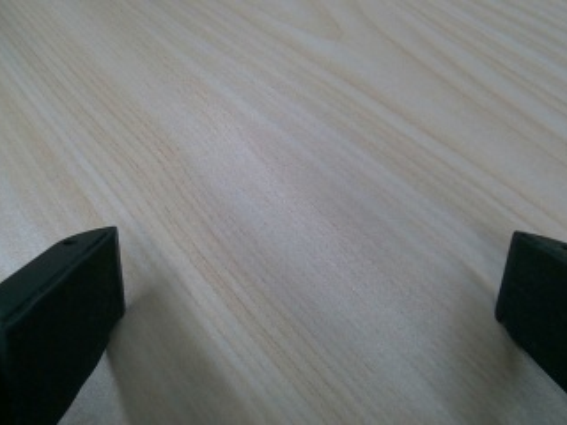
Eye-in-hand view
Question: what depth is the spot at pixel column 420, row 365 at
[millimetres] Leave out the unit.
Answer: 92

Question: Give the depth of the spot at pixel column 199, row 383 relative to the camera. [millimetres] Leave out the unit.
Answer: 88

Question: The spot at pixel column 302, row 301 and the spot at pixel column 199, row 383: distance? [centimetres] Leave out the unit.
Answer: 3.1

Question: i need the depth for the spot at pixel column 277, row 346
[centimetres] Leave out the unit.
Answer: 9.3

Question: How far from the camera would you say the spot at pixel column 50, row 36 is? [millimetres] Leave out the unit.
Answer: 141

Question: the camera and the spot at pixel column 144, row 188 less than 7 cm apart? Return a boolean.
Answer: false

